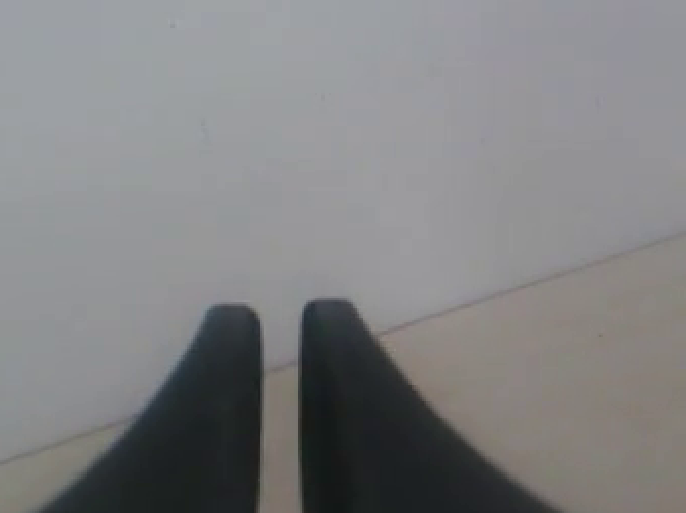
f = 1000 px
Seen from the camera, point (x=477, y=222) lies at a depth of 22.2 inches.
In the comparison between point (x=581, y=481) and point (x=668, y=246), the closer to the camera is point (x=581, y=481).
Along the viewing axis, point (x=382, y=222) lies beyond the pale wall at (x=242, y=9) by 3.9 inches.
